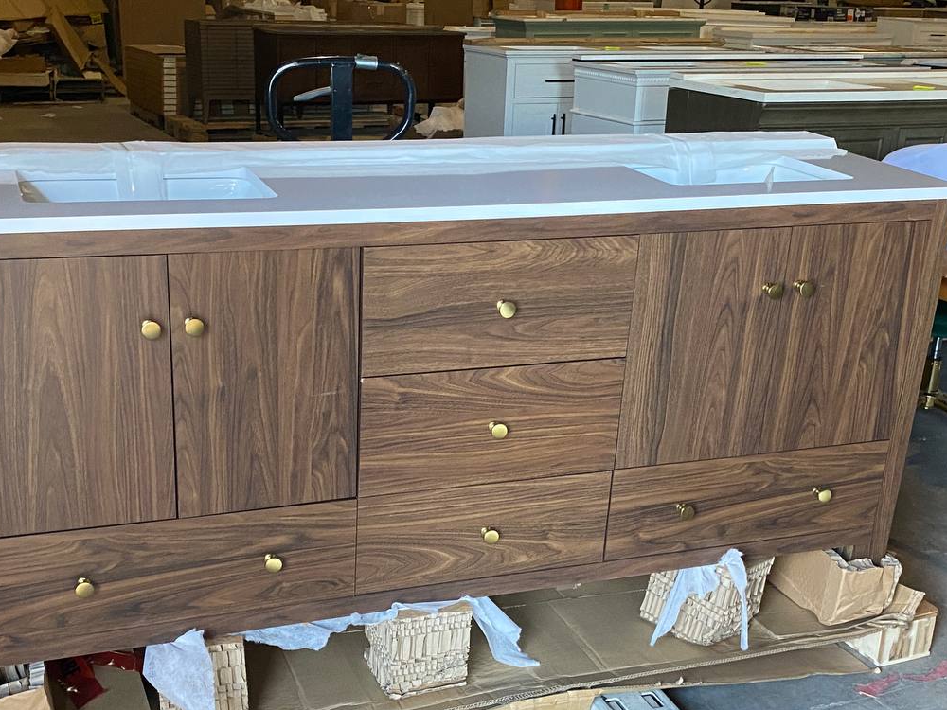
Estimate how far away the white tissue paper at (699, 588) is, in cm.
247.7
